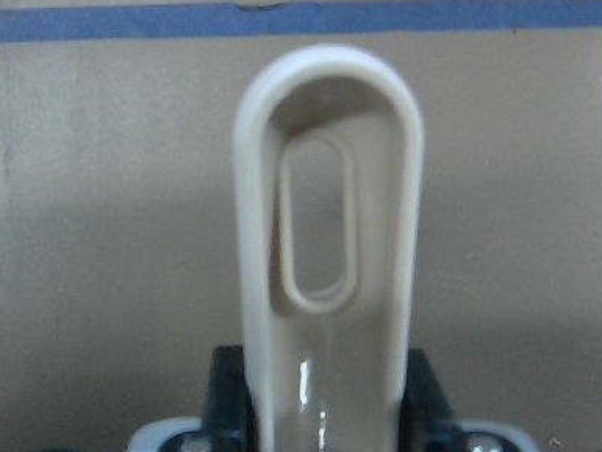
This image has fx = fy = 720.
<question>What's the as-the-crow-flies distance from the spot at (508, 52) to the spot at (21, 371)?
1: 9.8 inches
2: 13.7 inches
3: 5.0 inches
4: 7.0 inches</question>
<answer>4</answer>
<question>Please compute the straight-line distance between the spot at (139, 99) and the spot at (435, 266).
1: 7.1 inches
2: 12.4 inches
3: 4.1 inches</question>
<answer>3</answer>
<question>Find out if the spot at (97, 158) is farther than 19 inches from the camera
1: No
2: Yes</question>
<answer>1</answer>
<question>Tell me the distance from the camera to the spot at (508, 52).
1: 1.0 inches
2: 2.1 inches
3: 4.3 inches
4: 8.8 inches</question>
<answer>4</answer>
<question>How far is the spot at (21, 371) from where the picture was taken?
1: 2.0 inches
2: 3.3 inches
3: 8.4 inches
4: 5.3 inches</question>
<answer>3</answer>
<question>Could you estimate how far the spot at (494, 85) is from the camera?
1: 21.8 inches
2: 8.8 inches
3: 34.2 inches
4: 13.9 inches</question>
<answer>2</answer>
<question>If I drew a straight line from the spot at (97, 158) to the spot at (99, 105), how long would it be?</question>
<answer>0.6 inches</answer>
